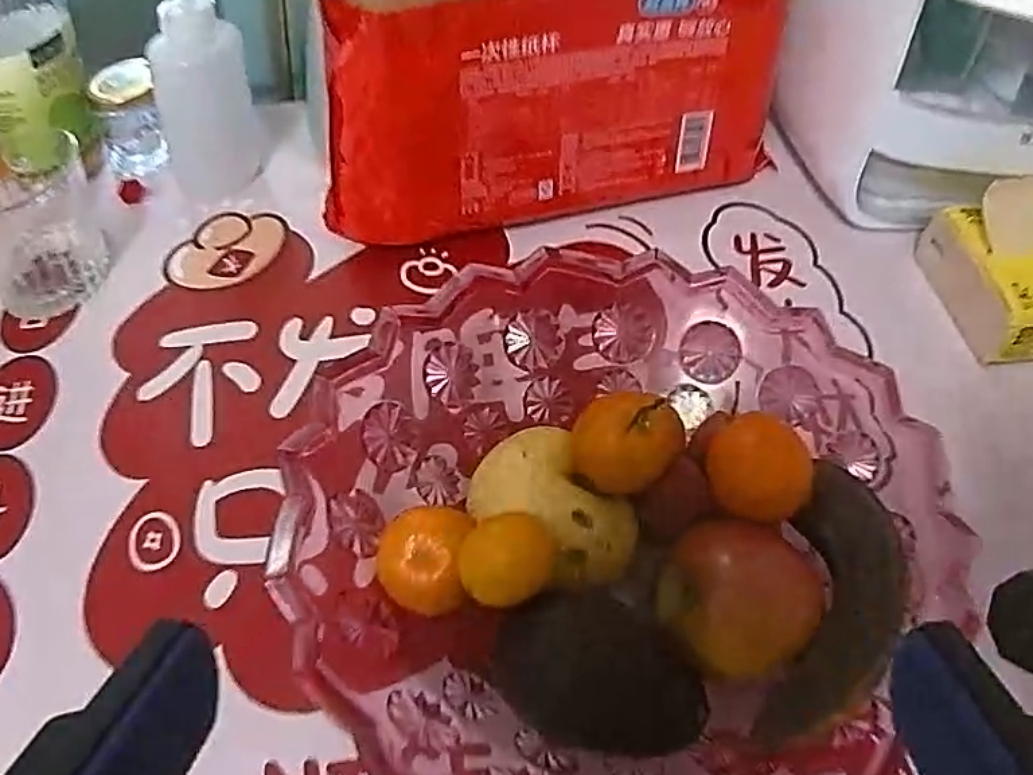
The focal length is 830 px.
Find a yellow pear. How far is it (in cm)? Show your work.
Position in the image: (534, 489)
Edge pixels: (493, 448), (618, 572)
Size in pixels = sqrt((618 - 493)^2 + (572 - 448)^2) = 176 px
Physical size: about 6.8 cm
Distance from the camera = focal length * physical size / size in pixels = 830 * 6.8 / 176 = 32.1 cm
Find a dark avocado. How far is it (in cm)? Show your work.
Position in the image: (596, 674)
Edge pixels: (539, 734), (659, 625)
Size in pixels = sqrt((659 - 539)^2 + (734 - 625)^2) = 162 px
Physical size: about 5.7 cm
Distance from the camera = focal length * physical size / size in pixels = 830 * 5.7 / 162 = 29.2 cm
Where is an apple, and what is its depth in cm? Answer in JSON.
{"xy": [741, 598], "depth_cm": 29.1}
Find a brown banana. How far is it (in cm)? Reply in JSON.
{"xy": [858, 583], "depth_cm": 29.6}
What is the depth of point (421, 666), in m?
0.29
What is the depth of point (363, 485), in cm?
32.4
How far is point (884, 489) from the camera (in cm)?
33.9
